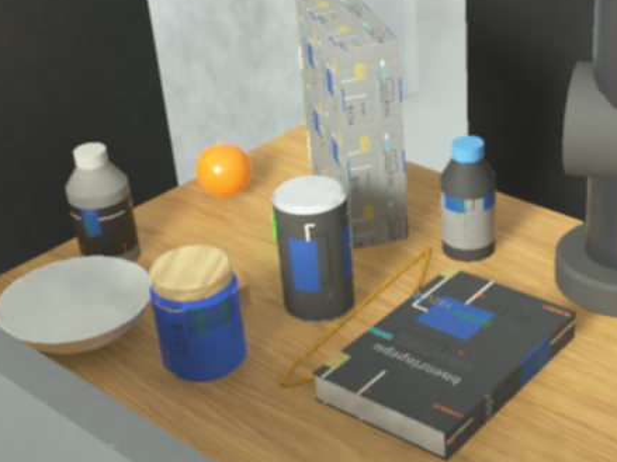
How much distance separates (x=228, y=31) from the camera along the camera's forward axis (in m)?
2.276

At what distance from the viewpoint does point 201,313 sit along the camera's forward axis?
0.953m

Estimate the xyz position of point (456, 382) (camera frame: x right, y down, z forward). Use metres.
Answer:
(0.118, 0.122, 0.917)

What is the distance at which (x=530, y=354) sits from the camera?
94.1 cm

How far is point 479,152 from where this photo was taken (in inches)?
42.50

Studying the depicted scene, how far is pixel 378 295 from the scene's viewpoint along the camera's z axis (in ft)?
3.562

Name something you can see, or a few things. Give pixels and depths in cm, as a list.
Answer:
- box (354, 110): 108.6 cm
- can (314, 249): 101.0 cm

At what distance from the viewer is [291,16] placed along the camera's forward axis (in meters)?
2.280

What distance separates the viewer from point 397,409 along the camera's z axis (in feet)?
2.936

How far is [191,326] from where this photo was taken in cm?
95.8
